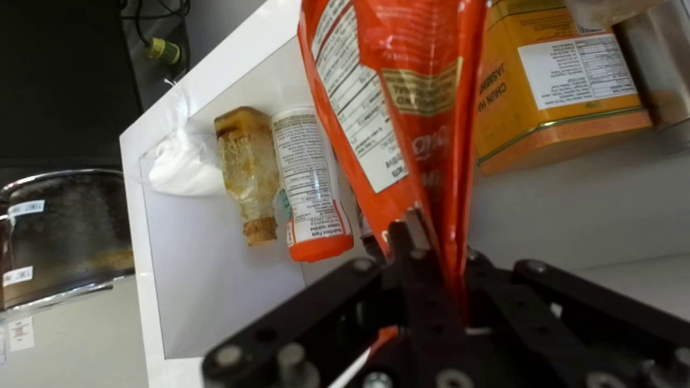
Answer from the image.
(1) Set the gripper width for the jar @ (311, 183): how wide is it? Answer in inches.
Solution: 2.0 in
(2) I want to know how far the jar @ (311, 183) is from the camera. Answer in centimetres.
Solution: 36.2 cm
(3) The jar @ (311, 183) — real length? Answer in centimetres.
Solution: 14.4 cm
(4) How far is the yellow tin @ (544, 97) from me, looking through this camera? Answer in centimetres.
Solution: 25.2 cm
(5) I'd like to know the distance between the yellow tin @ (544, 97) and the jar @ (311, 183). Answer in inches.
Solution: 7.8 in
